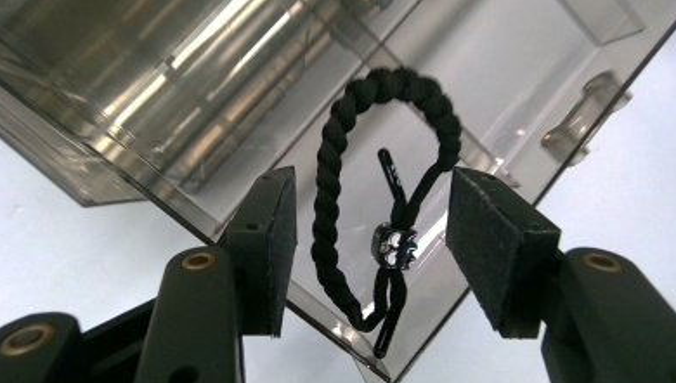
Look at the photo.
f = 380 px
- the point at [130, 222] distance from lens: 7.1 inches
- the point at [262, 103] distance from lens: 7.3 inches
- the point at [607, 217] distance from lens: 8.6 inches
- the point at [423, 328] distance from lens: 4.5 inches
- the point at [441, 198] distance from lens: 8.0 inches
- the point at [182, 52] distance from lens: 7.1 inches
